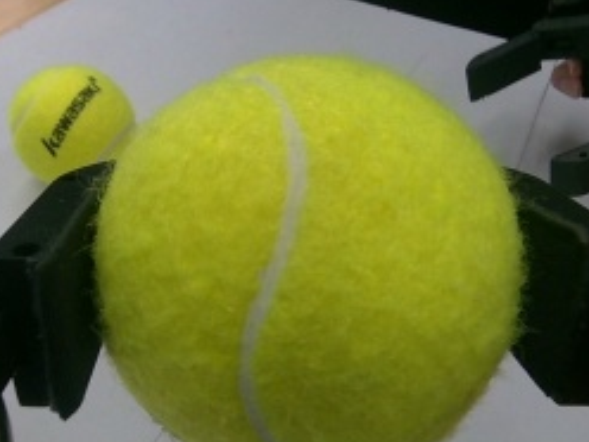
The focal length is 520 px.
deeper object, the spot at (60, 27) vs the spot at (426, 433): spot at (60, 27)
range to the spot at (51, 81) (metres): 0.250
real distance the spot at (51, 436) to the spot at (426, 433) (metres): 0.173
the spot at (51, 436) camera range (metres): 0.192
